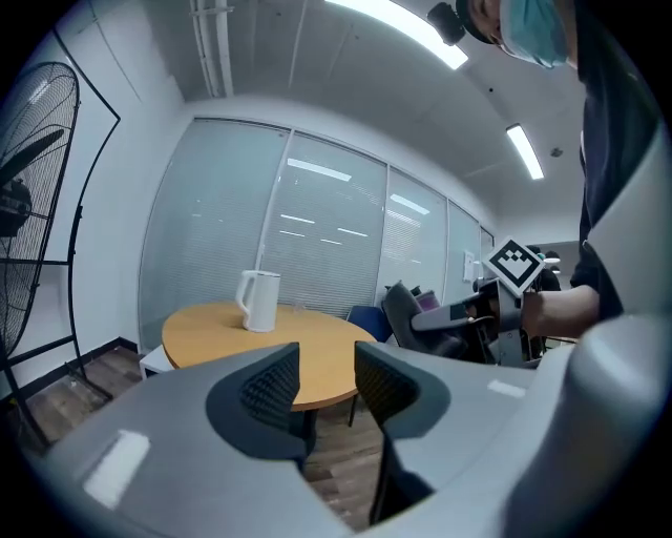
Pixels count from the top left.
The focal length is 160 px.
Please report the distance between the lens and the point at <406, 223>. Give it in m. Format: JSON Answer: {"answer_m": 1.65}
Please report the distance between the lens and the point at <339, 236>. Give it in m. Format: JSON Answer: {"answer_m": 1.39}
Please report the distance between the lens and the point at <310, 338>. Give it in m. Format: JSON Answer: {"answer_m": 0.65}
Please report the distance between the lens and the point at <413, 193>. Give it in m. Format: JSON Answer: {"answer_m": 1.71}
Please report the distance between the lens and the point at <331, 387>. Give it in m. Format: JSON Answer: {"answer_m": 0.35}
